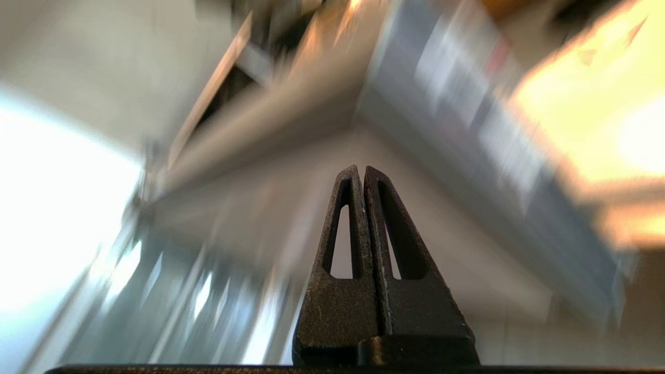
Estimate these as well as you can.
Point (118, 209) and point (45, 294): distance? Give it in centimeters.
~15.1 cm

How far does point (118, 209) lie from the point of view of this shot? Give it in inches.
22.1 in or so.

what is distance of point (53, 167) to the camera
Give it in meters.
0.518 m.

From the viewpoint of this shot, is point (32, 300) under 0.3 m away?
No

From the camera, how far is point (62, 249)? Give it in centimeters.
It's roughly 50.4 cm from the lens.

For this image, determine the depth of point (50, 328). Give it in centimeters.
The depth is 51.7 cm.

